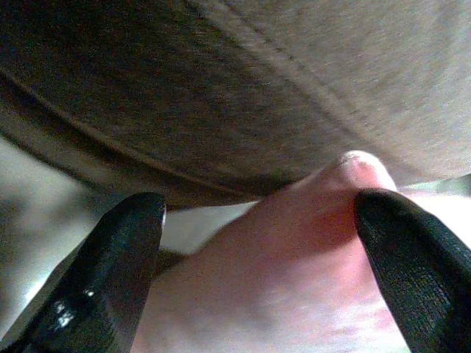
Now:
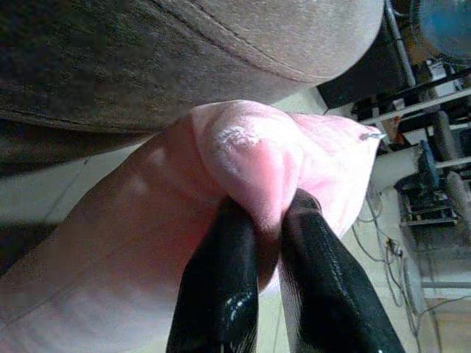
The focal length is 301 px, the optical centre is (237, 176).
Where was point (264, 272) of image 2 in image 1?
on the gripper
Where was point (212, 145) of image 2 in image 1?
moved
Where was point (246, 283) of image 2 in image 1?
on the gripper
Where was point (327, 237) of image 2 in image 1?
on the gripper
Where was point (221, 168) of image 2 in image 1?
moved
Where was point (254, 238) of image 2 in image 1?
on the gripper
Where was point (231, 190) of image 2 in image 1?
moved
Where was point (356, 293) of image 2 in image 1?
on the gripper
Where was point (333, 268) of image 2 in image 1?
on the gripper
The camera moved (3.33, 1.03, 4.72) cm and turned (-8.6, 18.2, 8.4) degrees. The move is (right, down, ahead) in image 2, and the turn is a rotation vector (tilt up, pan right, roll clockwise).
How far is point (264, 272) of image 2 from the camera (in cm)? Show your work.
In image 1: it moves with the camera, so can't triangulate
Estimated depth: about 8.1 cm
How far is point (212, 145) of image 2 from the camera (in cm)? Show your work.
In image 1: it moved, so can't triangulate
Estimated depth: about 7.5 cm
